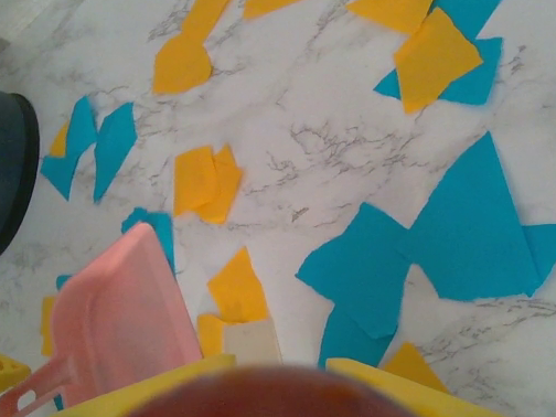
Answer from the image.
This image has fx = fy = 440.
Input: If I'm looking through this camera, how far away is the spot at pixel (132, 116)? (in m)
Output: Approximately 0.418 m.
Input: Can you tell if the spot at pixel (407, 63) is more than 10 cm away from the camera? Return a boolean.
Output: True
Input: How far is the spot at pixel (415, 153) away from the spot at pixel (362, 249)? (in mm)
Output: Approximately 64 mm.
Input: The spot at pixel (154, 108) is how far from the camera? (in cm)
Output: Approximately 40.1 cm.
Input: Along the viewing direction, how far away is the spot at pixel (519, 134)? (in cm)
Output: Approximately 22.2 cm.
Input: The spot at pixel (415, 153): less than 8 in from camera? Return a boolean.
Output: False
